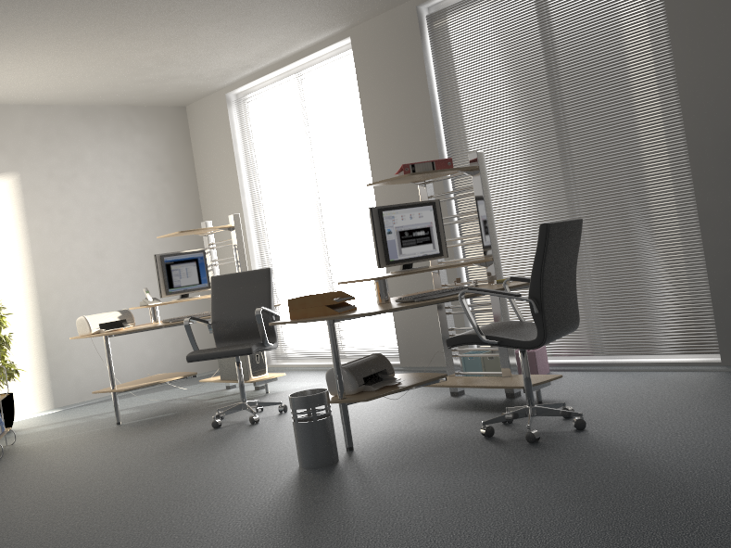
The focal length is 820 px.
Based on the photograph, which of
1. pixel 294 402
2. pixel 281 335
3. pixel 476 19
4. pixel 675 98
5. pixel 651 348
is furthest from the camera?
pixel 281 335

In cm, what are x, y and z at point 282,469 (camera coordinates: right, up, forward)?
(-43, -100, 425)

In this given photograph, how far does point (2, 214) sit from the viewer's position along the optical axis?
770 cm

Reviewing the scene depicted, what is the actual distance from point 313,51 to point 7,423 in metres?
4.22

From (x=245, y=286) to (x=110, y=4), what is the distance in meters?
2.19

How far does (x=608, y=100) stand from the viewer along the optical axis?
17.9ft

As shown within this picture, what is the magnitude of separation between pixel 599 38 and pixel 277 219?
3.87 meters

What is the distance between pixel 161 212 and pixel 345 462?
210 inches

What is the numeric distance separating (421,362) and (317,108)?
2.63 metres

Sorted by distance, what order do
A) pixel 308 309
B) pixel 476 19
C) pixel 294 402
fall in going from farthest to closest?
pixel 476 19 → pixel 308 309 → pixel 294 402

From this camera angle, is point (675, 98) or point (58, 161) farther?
point (58, 161)

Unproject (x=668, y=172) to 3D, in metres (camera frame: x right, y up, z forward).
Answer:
(1.92, 0.65, 5.23)

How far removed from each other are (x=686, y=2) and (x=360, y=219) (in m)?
3.47

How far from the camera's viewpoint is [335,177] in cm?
759

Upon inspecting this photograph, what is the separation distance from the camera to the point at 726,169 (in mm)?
4890

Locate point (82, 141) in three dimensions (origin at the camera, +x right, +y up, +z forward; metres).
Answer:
(-2.88, 1.35, 8.30)

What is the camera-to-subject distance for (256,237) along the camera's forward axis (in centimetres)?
858

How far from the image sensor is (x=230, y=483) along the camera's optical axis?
13.5 feet

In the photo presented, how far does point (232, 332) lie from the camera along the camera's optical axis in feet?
20.0

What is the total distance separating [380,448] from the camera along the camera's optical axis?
14.4 ft

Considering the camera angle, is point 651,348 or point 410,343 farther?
point 410,343

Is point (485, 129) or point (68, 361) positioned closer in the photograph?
point (485, 129)

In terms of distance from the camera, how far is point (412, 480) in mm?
3691
